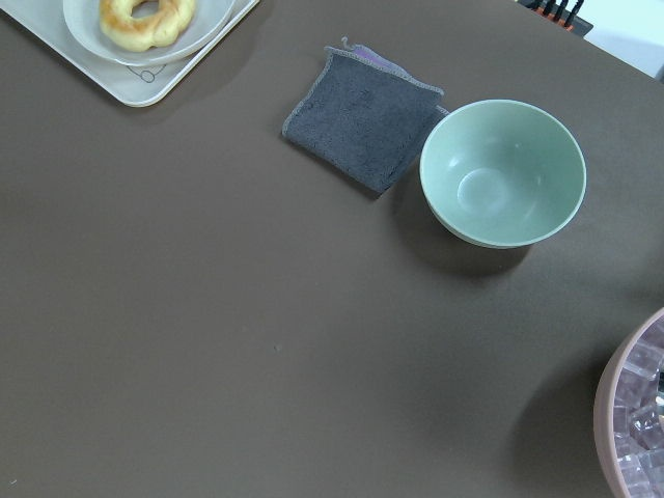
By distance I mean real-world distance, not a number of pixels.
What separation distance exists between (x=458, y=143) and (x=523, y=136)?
5.7 centimetres

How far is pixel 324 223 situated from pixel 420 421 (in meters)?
0.194

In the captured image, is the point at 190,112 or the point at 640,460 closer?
the point at 640,460

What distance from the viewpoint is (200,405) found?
41.4cm

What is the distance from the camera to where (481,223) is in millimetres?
429

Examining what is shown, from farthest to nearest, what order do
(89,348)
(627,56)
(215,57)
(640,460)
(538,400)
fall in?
1. (627,56)
2. (215,57)
3. (89,348)
4. (538,400)
5. (640,460)

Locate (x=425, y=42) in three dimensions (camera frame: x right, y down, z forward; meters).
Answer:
(0.098, -0.217, 0.506)

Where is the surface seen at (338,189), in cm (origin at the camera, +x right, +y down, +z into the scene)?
(0.5, -5.6, 46.4)

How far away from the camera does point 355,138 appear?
469 mm

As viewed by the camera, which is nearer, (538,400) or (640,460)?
(640,460)

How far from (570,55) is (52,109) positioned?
1.800ft

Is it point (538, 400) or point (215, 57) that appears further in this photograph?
point (215, 57)

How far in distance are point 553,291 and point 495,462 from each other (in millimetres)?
152

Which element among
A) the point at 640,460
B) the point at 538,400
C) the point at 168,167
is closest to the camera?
the point at 640,460

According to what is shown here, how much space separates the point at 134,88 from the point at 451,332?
41.2 centimetres

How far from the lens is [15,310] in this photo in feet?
1.489

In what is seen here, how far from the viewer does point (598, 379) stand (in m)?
0.395

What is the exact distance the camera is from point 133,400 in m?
0.420

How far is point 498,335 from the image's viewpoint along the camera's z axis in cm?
41.2

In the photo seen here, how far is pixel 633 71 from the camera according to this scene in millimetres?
476

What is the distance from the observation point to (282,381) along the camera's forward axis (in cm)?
41.5

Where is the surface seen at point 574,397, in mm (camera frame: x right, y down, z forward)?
(197, 123, 392)

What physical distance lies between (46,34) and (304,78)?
31.0 centimetres
